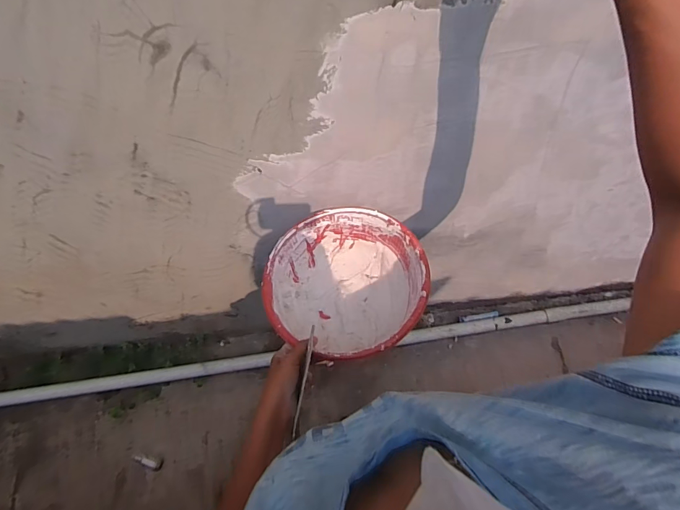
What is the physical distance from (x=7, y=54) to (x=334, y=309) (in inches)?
21.72

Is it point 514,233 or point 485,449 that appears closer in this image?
point 485,449

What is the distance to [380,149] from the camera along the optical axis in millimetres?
670

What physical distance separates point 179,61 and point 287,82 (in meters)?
0.131

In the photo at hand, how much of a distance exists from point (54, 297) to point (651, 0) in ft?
4.162

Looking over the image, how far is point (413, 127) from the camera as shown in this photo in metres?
0.625

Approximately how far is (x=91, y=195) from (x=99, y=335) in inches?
37.79

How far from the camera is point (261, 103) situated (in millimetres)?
556

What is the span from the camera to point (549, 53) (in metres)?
0.533

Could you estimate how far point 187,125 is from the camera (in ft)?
1.881

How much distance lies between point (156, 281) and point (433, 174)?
732 mm

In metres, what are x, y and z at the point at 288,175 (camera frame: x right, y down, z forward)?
(-0.088, -0.137, 0.703)

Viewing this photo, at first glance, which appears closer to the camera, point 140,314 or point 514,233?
point 514,233

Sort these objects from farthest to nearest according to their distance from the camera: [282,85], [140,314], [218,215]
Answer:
[140,314], [218,215], [282,85]

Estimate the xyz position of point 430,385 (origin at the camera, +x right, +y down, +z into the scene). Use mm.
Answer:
(334, 484, 1512)

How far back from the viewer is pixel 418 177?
747mm

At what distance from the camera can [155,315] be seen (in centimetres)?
127.5

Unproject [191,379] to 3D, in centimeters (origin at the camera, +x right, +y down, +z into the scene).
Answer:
(-54.6, 45.5, 149.3)

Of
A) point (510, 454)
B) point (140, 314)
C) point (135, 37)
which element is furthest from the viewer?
point (140, 314)

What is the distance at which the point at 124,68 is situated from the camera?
48.8 centimetres

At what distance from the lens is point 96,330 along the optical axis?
4.725 feet

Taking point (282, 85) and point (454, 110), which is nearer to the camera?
point (282, 85)

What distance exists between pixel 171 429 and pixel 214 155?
4.102 feet
